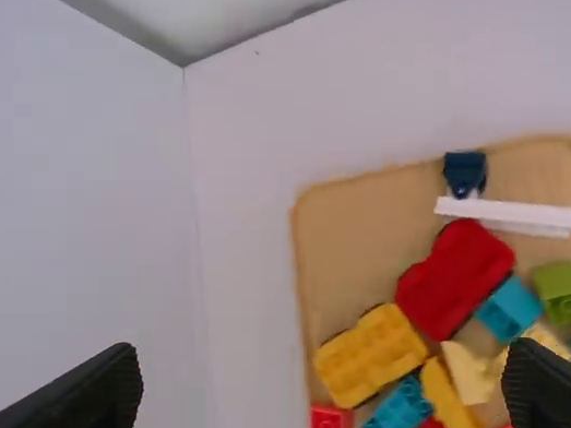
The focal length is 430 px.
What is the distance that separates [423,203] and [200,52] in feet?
1.17

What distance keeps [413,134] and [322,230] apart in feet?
0.41

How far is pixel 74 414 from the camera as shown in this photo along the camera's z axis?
0.243 ft

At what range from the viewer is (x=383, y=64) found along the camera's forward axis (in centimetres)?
41.4

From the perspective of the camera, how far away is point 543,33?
341 mm

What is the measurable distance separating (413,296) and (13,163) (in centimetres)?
33.3

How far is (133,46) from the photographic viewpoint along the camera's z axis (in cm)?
49.1

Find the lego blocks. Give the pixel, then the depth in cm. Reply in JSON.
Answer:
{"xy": [371, 356], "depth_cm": 35.4}

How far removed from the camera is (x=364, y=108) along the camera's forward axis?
419 mm

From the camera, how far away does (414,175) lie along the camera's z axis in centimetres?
38.1

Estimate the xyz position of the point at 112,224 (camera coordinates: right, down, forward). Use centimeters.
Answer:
(-16.0, 1.0, 41.1)

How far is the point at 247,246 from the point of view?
47.1 centimetres

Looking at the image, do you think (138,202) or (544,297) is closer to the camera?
(544,297)

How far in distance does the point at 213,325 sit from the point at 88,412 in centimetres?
41.6

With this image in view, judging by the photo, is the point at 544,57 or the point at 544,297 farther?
the point at 544,57

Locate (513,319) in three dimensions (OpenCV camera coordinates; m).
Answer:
(0.169, 0.078, 0.302)

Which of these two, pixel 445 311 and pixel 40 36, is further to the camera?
pixel 40 36

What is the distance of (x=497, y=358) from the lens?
326 mm
